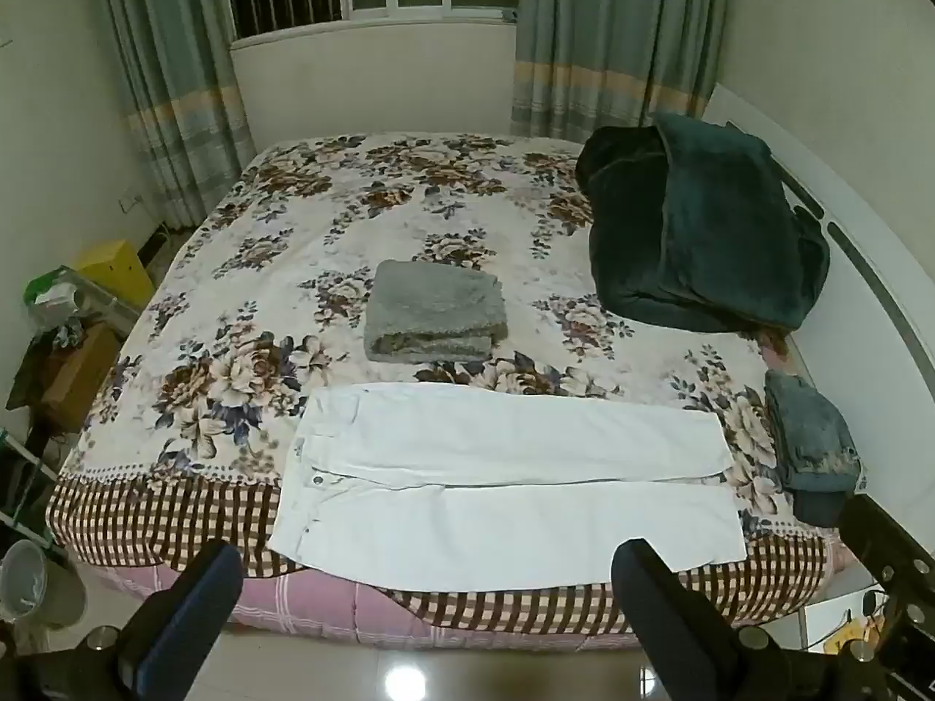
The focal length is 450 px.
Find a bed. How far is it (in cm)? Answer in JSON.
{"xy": [392, 205], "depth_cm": 132.2}
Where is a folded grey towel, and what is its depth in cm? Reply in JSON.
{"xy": [436, 311], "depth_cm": 93.1}
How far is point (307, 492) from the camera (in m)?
0.778
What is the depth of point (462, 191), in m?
1.355
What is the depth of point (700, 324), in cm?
100.1
